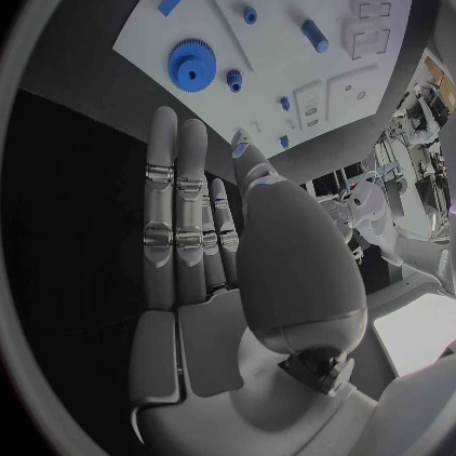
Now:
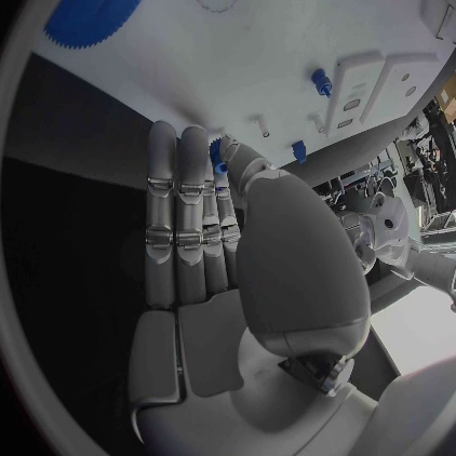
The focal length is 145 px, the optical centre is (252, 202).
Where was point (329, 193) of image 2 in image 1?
[336, 192]
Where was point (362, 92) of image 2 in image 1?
[315, 103]
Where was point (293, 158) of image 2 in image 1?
[282, 148]
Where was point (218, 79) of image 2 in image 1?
[235, 106]
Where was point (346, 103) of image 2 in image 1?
[306, 111]
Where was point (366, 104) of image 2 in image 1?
[325, 109]
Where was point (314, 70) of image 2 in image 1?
[280, 98]
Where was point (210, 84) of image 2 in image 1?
[231, 108]
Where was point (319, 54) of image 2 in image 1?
[280, 91]
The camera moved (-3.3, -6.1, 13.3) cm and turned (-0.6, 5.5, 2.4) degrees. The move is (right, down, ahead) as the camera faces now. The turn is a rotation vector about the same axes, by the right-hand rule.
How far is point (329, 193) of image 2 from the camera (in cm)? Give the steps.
Same point in image 1: (336, 192)
Lens distortion: too large to triangulate
Depth by eye ≈ 156.4 cm
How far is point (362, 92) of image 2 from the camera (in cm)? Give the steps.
Same point in image 1: (315, 103)
Lens distortion: too large to triangulate
Depth by eye ≈ 11.8 cm
